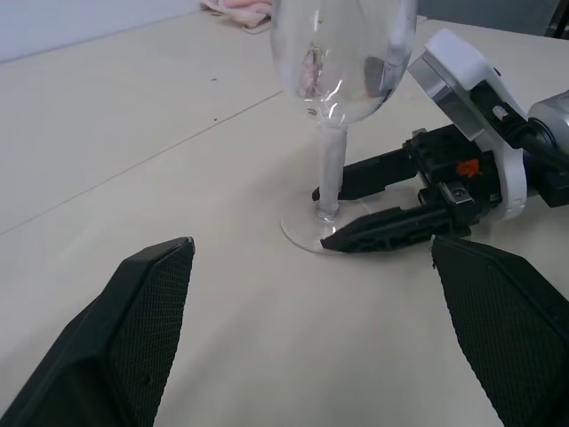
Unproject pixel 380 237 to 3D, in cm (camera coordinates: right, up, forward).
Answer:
(5.8, -1.2, 20.8)

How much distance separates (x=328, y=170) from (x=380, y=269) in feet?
0.226

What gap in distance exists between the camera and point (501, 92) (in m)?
0.162

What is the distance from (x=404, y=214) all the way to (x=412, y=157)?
44 millimetres

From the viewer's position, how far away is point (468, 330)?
8.3 centimetres

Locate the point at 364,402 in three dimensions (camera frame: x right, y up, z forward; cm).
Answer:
(3.6, -8.2, 15.4)

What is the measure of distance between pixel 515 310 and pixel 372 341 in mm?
117

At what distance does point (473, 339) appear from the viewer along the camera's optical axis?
0.081m

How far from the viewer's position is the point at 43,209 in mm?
269

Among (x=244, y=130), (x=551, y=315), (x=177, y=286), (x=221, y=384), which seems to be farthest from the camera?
(x=244, y=130)

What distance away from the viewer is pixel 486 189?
0.195 metres

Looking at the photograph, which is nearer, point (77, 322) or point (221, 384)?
point (77, 322)

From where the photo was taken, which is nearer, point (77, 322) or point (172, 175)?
point (77, 322)

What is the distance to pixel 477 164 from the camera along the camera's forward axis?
0.627ft

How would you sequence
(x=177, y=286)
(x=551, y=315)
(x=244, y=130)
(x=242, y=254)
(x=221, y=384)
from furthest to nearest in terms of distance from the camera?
(x=244, y=130), (x=242, y=254), (x=221, y=384), (x=177, y=286), (x=551, y=315)

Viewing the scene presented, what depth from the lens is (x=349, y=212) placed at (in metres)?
0.245

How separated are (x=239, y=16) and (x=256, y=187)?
486 millimetres

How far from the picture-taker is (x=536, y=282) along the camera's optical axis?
6.9cm

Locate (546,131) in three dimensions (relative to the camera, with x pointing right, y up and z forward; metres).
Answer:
(0.141, 0.046, 0.184)

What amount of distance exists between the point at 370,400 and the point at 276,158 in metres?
0.200

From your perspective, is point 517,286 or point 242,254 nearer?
point 517,286

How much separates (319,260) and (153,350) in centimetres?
15.2

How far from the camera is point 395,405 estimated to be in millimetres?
151
